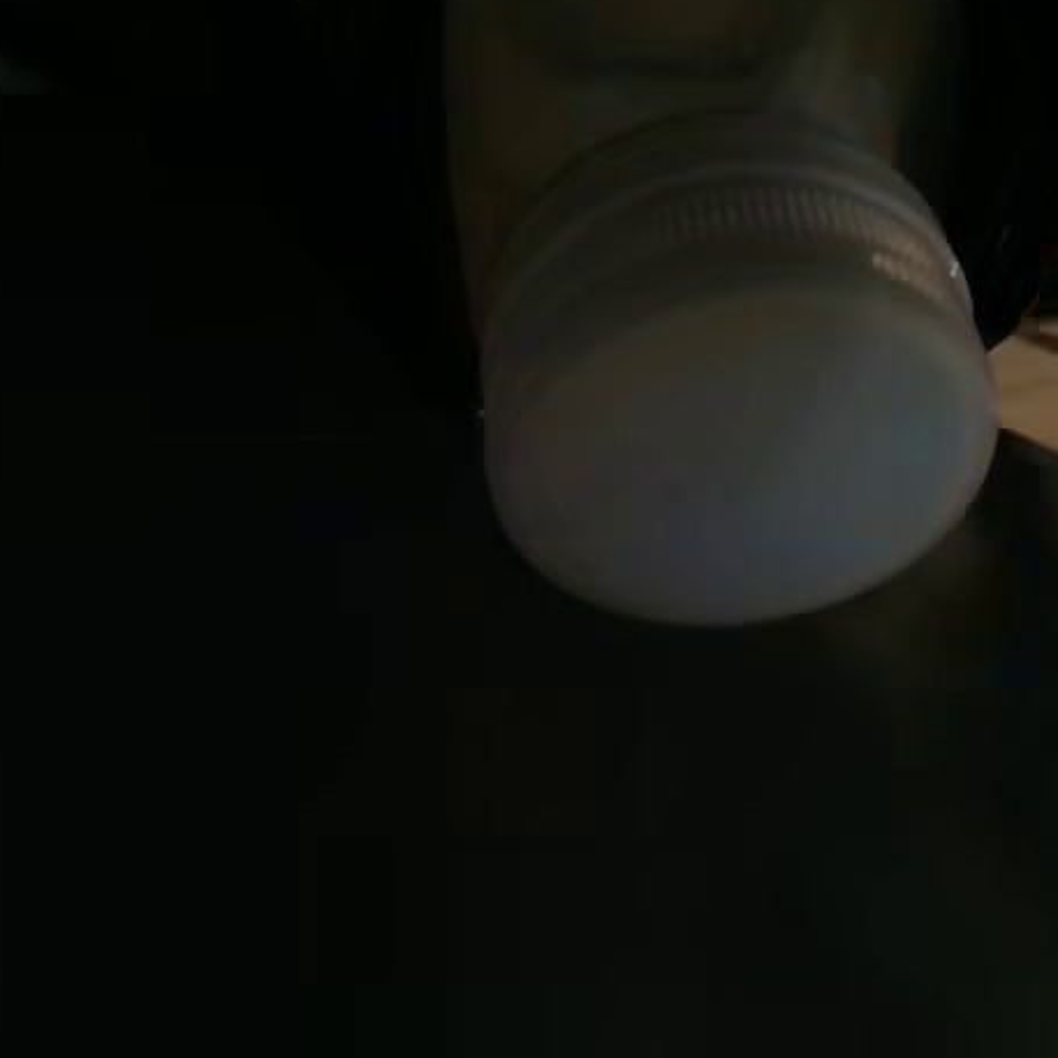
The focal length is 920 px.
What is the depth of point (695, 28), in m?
0.062
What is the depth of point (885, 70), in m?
0.068
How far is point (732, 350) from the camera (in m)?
0.060
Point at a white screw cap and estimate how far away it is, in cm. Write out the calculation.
Position in the image: (748, 410)
Endpoints: (683, 115), (774, 616)
Span in the image = sqrt((774 - 683)**2 + (616 - 115)**2) = 509 px
Actual span ~ 3.8 cm
Distance = focal length * actual span / span in the image = 920 * 3.8 / 509 = 6.9 cm
